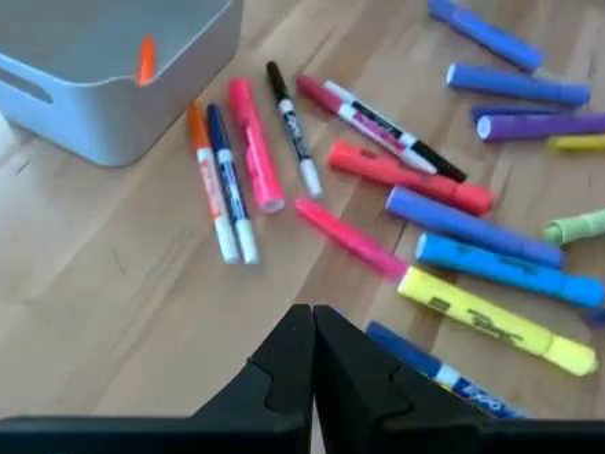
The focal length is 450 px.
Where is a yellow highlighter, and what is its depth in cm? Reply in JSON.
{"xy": [431, 290], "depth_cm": 27.3}
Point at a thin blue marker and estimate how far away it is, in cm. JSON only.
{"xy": [241, 220], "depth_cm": 29.3}
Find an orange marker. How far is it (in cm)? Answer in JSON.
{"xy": [146, 48], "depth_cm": 36.5}
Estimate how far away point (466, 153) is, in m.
0.352
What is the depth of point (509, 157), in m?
0.353
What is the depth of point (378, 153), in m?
0.342
